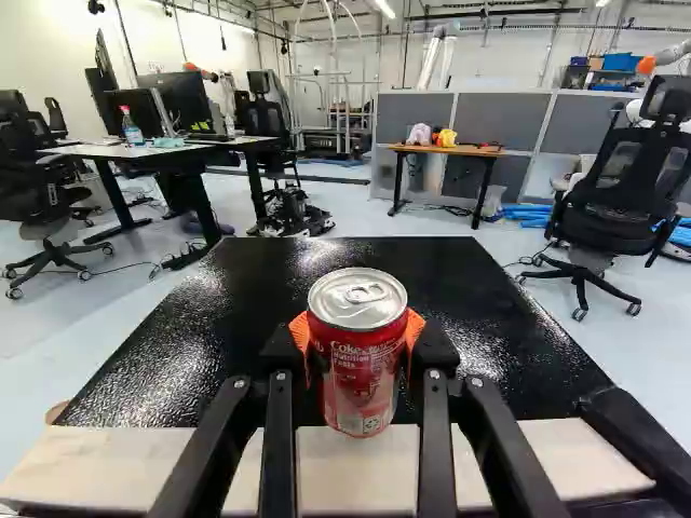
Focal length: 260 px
Operator: Estimate the distance from the camera to the red drink can at (355, 372). Use meters. Reply in plain English.
Robot: The red drink can at (355, 372) sits about 0.14 metres away.
Operator: What's the z-distance of the spot at (526, 126) from the camera? Use meters. Reply in plain English.
Robot: Depth: 2.50 metres.
Operator: Let me check the distance from the red drink can at (355, 372) to the spot at (438, 112). Use meters. Reply in plain English.
Robot: Estimated: 3.13 metres.
Operator: So how much further back is the spot at (477, 41) than the spot at (258, 126), then? Use meters. Reply in plain English.
Robot: My estimate is 3.25 metres.
Operator: How far is the spot at (258, 126) to the spot at (592, 213)? Use meters. Reply in plain English.
Robot: I get 2.61 metres.
